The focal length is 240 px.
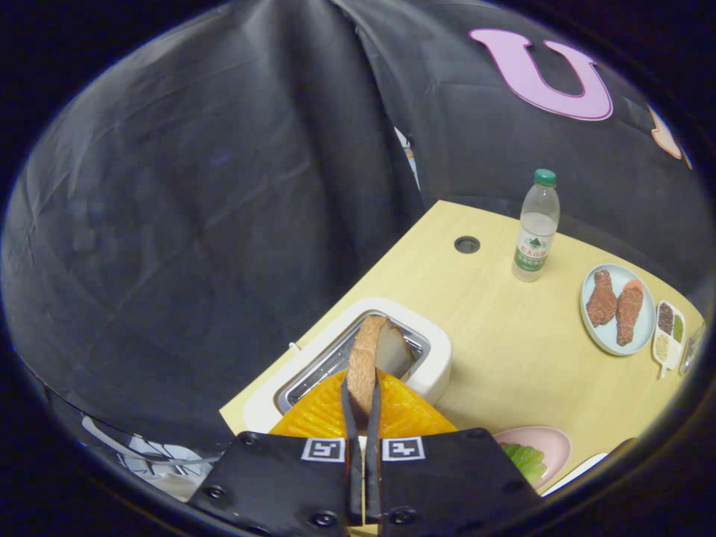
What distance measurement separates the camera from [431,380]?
168mm

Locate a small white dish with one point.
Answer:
(668, 335)

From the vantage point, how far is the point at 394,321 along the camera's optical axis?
22.3 cm

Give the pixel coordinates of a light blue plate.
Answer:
(615, 343)

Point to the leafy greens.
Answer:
(526, 461)

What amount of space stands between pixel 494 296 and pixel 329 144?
53.5 centimetres

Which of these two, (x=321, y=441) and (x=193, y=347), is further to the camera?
(x=193, y=347)

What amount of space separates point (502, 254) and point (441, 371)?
1.233 feet

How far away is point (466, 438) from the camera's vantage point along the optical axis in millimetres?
59

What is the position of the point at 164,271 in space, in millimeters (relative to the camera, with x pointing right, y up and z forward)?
(-435, -1, 422)

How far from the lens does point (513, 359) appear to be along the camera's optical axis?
28.2 centimetres

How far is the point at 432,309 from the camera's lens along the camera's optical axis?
40.0cm

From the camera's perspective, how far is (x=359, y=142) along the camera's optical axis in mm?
559

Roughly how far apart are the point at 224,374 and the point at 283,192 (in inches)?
24.46

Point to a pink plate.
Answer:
[552, 440]

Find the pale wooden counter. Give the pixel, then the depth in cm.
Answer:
[514, 358], 28.2 cm

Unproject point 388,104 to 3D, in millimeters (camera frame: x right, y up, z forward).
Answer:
(77, 514, 514)

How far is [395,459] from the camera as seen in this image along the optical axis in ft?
0.176

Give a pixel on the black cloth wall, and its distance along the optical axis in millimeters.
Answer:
(194, 209), 422 millimeters

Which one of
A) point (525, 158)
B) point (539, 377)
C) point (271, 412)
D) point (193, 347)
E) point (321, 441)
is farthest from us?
point (193, 347)

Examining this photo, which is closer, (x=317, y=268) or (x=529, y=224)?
(x=529, y=224)

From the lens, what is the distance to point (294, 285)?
63.4 cm

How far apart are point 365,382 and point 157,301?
573 millimetres
